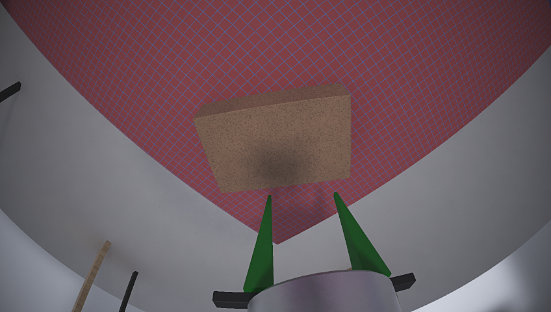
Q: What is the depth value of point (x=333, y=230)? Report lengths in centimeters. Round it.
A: 144cm
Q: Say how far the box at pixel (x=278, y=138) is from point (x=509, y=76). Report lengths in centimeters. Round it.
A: 29cm
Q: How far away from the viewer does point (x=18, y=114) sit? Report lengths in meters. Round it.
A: 0.94m
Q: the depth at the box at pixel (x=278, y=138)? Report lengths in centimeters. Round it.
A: 19cm
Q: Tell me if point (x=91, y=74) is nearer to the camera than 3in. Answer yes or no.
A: no
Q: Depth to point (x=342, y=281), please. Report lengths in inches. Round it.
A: 3in
